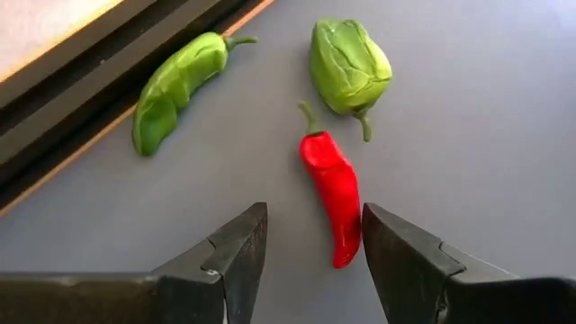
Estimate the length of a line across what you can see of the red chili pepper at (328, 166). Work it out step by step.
Physical size ≈ 6.0 cm
Edges: (312, 111), (355, 254)
Size in pixels = √((355 − 312)² + (254 − 111)²) = 149 px
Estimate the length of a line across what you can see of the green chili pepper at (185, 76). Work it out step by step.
Physical size ≈ 4.8 cm
Edges: (132, 136), (223, 36)
Size in pixels = √((223 − 132)² + (136 − 36)²) = 135 px
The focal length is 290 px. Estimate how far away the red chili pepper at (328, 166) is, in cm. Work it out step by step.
Depth = focal length × physical size ÷ size in pixels = 290 × 6.0 ÷ 149 = 11.7 cm
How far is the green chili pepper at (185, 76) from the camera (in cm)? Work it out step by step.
Depth = focal length × physical size ÷ size in pixels = 290 × 4.8 ÷ 135 = 10.3 cm
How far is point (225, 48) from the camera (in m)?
0.11
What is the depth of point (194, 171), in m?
0.11
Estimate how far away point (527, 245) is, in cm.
13.3
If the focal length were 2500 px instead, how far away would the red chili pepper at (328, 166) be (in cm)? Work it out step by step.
Depth = focal length × physical size ÷ size in pixels = 2500 × 6.0 ÷ 149 = 100.7 cm
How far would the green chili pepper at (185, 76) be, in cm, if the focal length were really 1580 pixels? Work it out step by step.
Depth = focal length × physical size ÷ size in pixels = 1580 × 4.8 ÷ 135 = 56.2 cm
